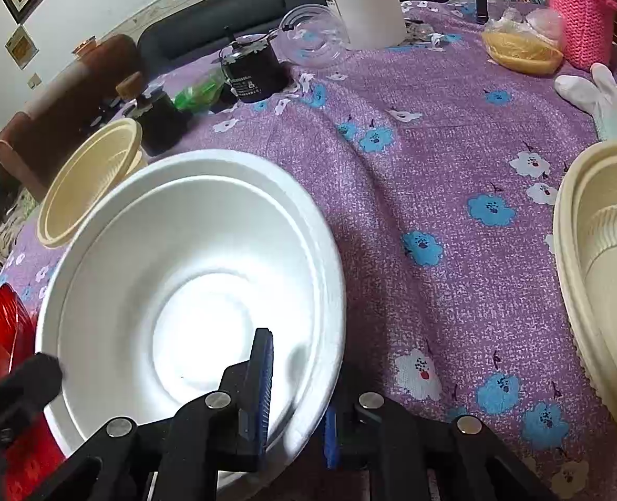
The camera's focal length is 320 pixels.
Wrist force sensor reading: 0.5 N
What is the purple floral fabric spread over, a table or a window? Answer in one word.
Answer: Table
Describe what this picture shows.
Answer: A black gripper is at the rim of a large white bowl on a purple flowered cloth, with cream-coloured containers, dark jars and other household items around it.
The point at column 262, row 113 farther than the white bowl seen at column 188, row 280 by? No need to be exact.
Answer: 12 centimetres behind.
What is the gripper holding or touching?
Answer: A white bowl
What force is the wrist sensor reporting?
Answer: The wrist sensor is reporting 0.5 N.
